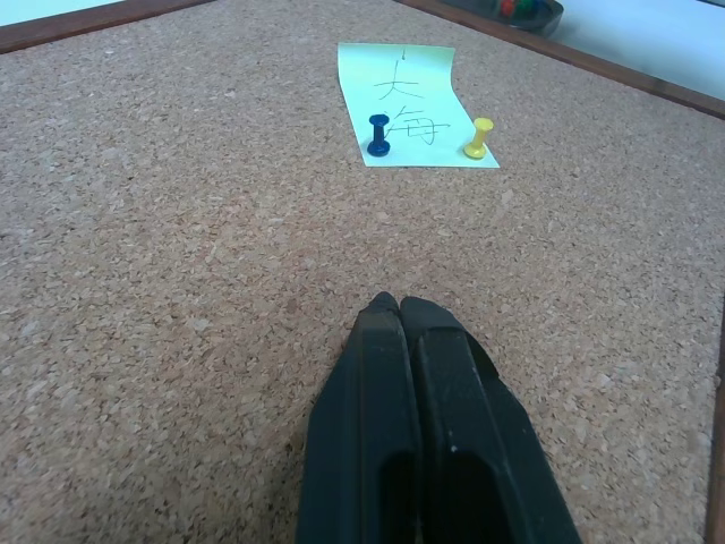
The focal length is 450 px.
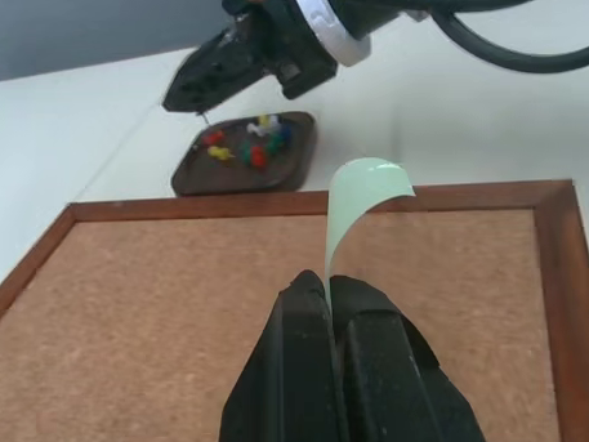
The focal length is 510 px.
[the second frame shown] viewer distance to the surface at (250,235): 11in
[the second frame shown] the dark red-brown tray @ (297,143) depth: 13in
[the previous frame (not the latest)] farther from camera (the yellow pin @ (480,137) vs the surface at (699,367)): the yellow pin @ (480,137)
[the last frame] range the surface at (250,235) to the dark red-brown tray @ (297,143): 3in
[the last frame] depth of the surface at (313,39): 10in
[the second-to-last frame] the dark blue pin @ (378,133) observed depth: 6in
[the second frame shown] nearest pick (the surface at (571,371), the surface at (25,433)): the surface at (571,371)
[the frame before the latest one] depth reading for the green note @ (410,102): 7in
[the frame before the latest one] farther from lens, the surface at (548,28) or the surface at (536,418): the surface at (548,28)
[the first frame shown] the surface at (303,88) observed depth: 7in
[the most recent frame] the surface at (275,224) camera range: 11in
